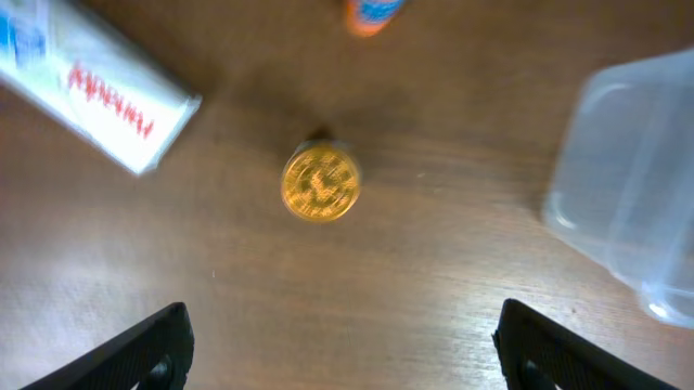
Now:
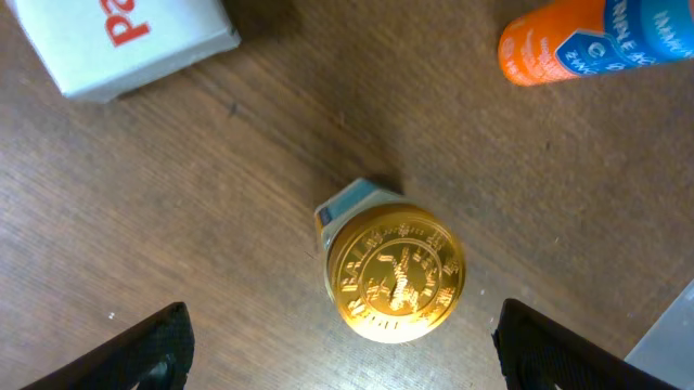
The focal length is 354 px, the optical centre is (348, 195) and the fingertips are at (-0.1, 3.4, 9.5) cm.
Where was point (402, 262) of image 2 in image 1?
[313, 177]
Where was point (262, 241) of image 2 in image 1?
[269, 203]
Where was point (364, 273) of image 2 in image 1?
[298, 190]
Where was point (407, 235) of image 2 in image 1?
[310, 163]
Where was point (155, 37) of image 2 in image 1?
[159, 125]
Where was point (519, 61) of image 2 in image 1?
[357, 21]
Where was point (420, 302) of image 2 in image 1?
[335, 194]
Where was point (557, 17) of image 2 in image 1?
out of view
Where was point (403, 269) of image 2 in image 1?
[316, 180]
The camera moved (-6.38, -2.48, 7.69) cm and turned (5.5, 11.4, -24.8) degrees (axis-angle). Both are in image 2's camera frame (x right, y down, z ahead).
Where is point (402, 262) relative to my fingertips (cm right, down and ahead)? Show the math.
In image 1: (313, 177)
Lens distortion: small
Corrected for the turn = (313, 177) rotated by (-5.5, -11.4, 24.8) degrees = (246, 181)
Parallax in x = 246 - 402 = -156 px
Pixels from centre = 246 - 348 = -102 px
Depth = (focal length × move right - pixels from centre × move ahead) / parallax = (354 × (-6.38) - (-102) × 7.69) / (-156) = (-2258.52 - (-784.38)) / (-156) = -1474.14 / (-156) = 9.4 cm
Right of the camera = (x - centre x) × depth / focal length = (402 - 348) × 9.4 / 354 = 1.4 cm
Down from the camera = (y - centre y) × depth / focal length = (262 - 195) × 9.4 / 354 = 1.8 cm
Offset = (right, down, depth) - fingertips = (1.4, 1.8, 9.4) - (-0.1, 3.4, 9.5) = (1.5, -1.6, -0.1) cm
Would the fingertips close on that exact spot? maybe
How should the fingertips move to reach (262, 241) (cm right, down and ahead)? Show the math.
In image 1: (269, 203)
Lens distortion: small
Corrected for the turn = (269, 203) rotated by (-5.5, -11.4, 24.8) degrees = (189, 186)
Parallax in x = 189 - 262 = -73 px
Pixels from centre = 189 - 348 = -159 px
Depth = (focal length × move right - pixels from centre × move ahead) / parallax = (354 × (-6.38) - (-159) × 7.69) / (-73) = (-2258.52 - (-1222.71)) / (-73) = -1035.81 / (-73) = 14.2 cm
Right of the camera = (x - centre x) × depth / focal length = (262 - 348) × 14.2 / 354 = -3.4 cm
Down from the camera = (y - centre y) × depth / focal length = (241 - 195) × 14.2 / 354 = 1.8 cm
Offset = (right, down, depth) - fingertips = (-3.4, 1.8, 14.2) - (-0.1, 3.4, 9.5) = (-3.3, -1.6, 4.7) cm
Would the fingertips close on that exact spot? no
